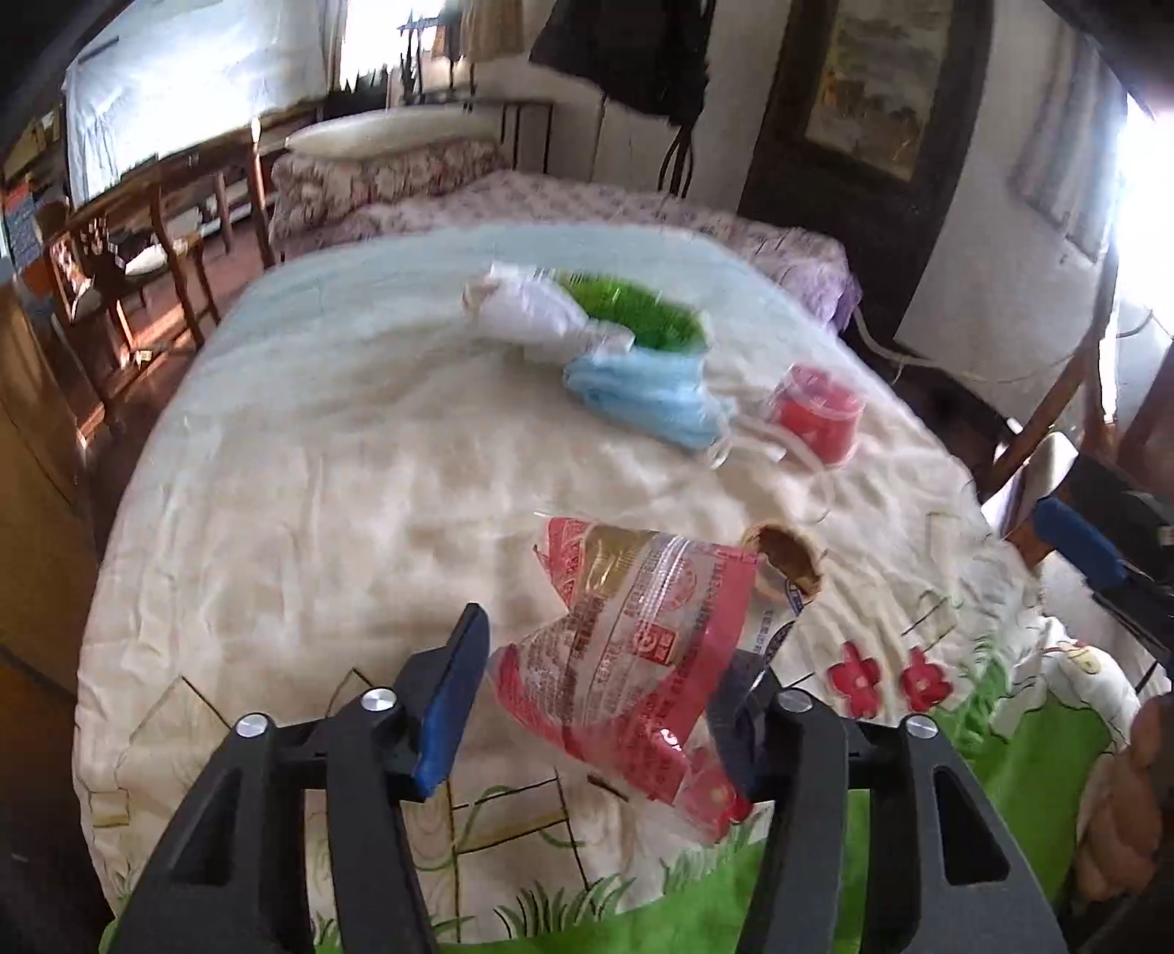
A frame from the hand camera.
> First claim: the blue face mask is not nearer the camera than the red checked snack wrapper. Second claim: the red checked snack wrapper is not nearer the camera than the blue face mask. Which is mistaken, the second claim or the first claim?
the second claim
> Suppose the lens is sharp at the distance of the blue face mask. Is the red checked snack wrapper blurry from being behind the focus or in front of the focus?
in front of the focus
